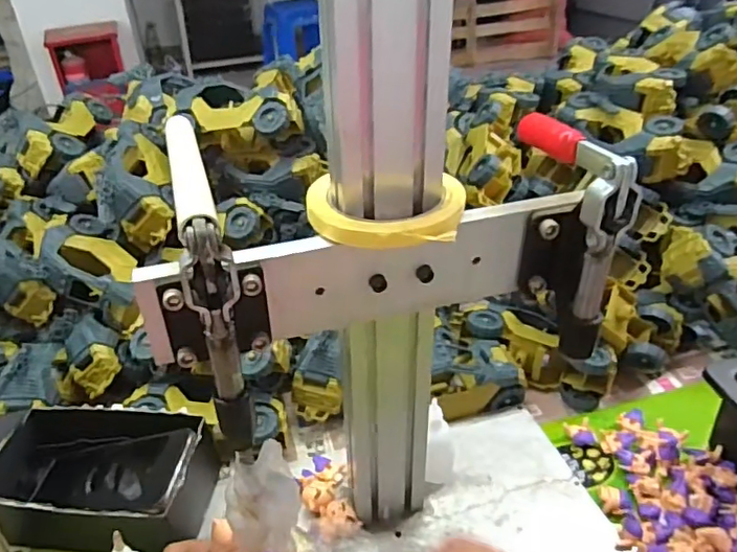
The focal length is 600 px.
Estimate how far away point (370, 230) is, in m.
0.351
